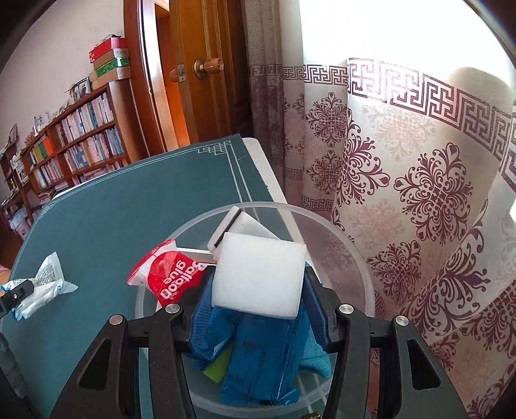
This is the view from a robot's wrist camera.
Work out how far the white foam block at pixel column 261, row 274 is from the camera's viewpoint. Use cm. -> 10.5
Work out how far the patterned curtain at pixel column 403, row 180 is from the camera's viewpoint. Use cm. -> 19.8
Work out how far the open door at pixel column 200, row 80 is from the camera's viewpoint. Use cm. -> 48.1
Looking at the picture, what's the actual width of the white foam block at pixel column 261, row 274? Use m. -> 0.048
